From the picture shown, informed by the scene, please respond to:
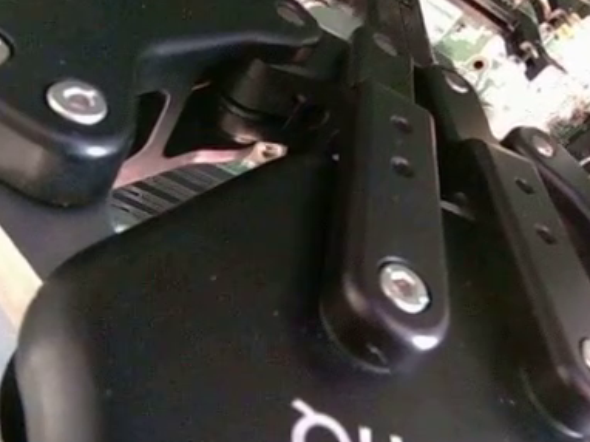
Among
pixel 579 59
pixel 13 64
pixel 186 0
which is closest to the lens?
pixel 13 64

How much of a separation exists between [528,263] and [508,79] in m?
0.101

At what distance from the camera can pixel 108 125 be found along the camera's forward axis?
0.071 metres

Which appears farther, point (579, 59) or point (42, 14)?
point (579, 59)

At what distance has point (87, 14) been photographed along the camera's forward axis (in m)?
0.084

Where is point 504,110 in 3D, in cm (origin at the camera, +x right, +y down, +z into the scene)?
(5.9, -3.1, 17.0)

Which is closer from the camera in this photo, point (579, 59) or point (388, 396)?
point (388, 396)

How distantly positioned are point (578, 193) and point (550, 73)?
4.7cm

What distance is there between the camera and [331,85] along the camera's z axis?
10.6 cm

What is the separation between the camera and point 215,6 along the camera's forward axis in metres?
0.100

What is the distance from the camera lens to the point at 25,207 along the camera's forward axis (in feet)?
0.231

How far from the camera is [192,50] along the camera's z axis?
3.56 inches

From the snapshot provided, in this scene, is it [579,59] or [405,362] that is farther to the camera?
[579,59]

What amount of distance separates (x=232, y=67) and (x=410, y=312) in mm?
56

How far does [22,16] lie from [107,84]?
15 mm

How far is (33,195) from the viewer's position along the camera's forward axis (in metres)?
0.071

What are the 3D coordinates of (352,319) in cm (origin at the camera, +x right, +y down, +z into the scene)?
(0.6, 1.0, 6.1)

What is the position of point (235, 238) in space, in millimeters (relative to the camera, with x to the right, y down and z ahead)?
(-7, 2, 68)

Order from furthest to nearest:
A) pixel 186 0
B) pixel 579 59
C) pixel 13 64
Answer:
pixel 579 59 → pixel 186 0 → pixel 13 64

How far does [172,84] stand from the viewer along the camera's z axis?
0.091 metres

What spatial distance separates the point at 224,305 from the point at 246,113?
0.051 metres

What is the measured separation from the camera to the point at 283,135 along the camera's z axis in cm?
10.7
